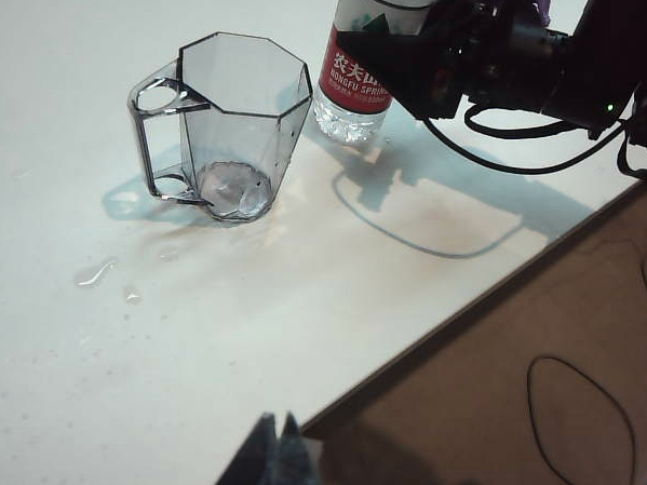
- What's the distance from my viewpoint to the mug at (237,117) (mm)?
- Around 277 mm.
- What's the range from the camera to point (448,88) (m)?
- Roughly 0.336 m.
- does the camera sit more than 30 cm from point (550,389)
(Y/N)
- Y
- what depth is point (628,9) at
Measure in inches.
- It's roughly 10.9 in from the lens.
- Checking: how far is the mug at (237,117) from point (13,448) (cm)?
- ~20.3 cm
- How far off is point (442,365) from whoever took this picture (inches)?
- About 13.4 in.
